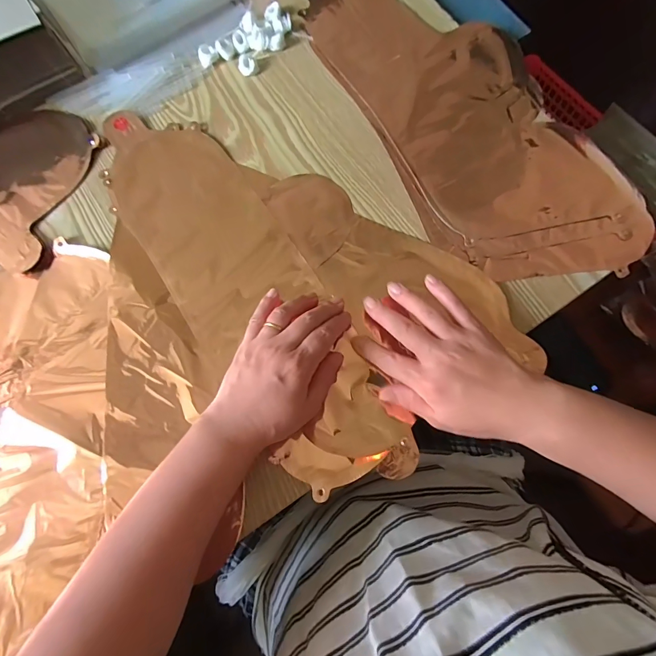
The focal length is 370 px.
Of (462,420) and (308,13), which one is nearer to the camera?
(462,420)

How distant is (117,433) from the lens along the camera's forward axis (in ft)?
1.061

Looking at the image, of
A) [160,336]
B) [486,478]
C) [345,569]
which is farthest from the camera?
[486,478]

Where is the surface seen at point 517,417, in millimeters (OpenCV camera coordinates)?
(142, 67, 274)

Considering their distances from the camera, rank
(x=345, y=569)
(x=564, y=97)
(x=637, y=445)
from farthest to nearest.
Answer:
(x=564, y=97)
(x=345, y=569)
(x=637, y=445)

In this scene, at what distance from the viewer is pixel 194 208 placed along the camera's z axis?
1.243 ft

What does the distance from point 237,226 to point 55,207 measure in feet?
0.628

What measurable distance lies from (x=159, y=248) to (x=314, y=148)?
195 millimetres

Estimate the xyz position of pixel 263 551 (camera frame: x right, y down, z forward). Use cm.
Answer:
(-8.1, 27.9, 45.5)

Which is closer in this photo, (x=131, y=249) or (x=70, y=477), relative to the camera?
(x=70, y=477)

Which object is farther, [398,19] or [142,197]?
[398,19]

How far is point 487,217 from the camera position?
370mm

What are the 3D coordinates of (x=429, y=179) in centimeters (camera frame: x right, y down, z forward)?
(10.6, -15.5, 38.2)

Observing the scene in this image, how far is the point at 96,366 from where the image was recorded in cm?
34.0

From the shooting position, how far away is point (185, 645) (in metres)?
0.674

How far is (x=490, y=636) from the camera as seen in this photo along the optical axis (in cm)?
19.5

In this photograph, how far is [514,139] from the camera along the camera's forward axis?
393 millimetres

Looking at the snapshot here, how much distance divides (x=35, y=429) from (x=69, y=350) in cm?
7.4

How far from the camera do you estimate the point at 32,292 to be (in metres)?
0.361

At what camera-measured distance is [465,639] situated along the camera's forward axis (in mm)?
197

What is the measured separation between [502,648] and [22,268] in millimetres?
482

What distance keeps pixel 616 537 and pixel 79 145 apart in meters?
0.782

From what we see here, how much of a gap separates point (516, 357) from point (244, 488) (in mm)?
270
